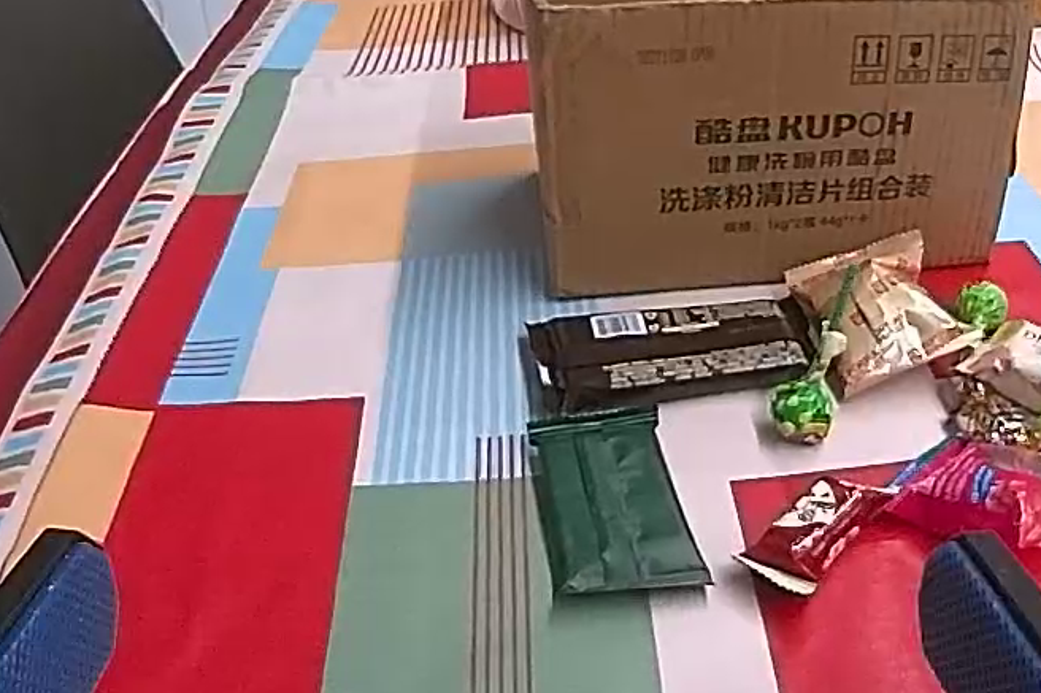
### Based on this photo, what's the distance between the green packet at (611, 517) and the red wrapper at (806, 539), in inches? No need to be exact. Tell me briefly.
distance from the green packet at (611, 517) to the red wrapper at (806, 539) is roughly 3 inches

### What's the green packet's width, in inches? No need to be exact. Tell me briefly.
The estimated width of the green packet is 2 inches.

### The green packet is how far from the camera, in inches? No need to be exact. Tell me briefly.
The green packet sits 13 inches from the camera.

